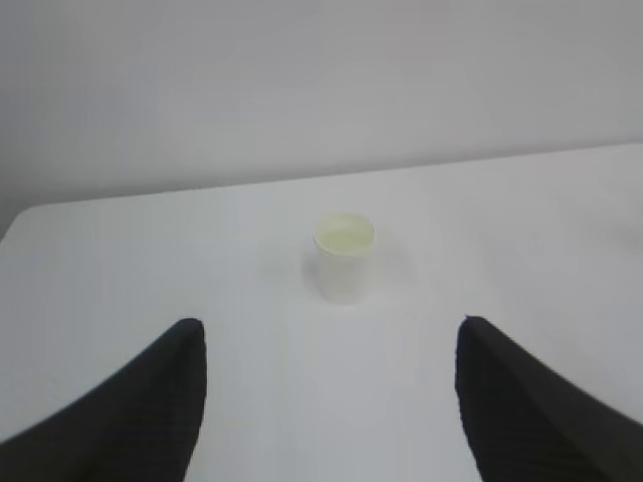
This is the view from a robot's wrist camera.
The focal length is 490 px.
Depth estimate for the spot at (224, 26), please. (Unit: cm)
Somewhere near 58.9 centimetres.

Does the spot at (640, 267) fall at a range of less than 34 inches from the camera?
Yes

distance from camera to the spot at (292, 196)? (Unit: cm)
The depth is 71.1 centimetres.

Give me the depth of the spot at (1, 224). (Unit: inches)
It's 30.2 inches away.

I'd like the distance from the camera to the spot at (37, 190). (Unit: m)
0.735 metres.

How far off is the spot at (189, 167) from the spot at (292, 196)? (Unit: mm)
Around 163 millimetres, point to point.

